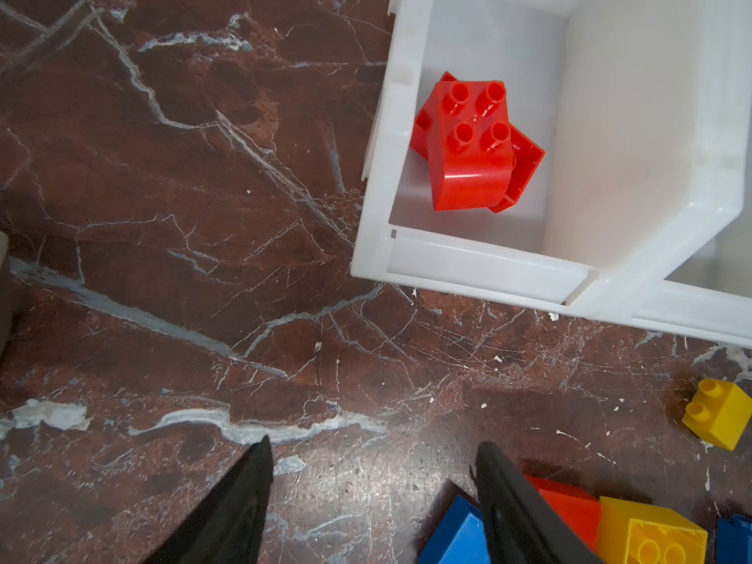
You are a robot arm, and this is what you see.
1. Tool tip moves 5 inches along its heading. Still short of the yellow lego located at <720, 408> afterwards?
No
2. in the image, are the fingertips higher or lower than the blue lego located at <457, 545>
Higher
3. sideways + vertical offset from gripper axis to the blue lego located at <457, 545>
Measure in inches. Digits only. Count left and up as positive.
[-1.7, -3.7]
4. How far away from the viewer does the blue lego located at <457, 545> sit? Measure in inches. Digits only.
6.2
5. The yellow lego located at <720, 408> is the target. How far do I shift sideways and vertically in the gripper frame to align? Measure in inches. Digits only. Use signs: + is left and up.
[-8.0, -2.3]
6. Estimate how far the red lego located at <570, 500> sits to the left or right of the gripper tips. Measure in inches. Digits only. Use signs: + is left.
-4.2
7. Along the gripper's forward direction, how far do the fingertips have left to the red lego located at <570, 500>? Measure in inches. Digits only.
1.5
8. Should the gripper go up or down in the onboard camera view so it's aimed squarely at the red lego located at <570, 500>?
down
